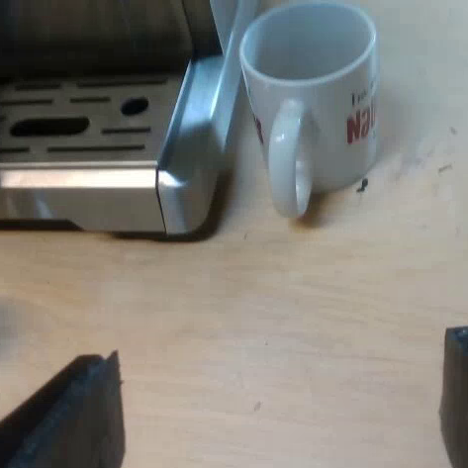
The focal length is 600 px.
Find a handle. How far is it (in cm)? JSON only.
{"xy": [293, 133], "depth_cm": 33.3}
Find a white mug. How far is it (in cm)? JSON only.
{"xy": [309, 58], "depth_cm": 40.5}
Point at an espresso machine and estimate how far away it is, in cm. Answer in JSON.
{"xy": [86, 109], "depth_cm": 41.2}
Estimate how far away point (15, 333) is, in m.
0.380
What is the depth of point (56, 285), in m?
0.398
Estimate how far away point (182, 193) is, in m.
0.368
